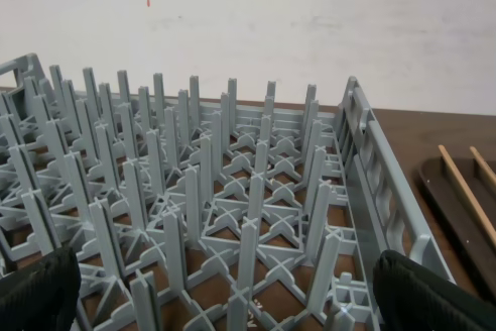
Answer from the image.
camera depth of the thin stick @ (x=460, y=183) ... 38 centimetres
TCP lateral offset to the thin stick @ (x=460, y=183) ... right: 27 centimetres
